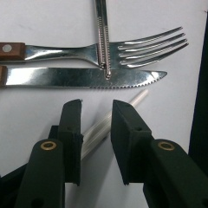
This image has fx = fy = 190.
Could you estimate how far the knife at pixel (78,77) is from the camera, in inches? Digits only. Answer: 4.8
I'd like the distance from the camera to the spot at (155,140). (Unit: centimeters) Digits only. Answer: 7.5
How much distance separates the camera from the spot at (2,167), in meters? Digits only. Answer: 0.097
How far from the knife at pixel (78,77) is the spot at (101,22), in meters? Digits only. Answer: 0.050
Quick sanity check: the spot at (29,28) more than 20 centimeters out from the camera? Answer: No
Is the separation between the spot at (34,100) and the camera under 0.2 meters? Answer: Yes
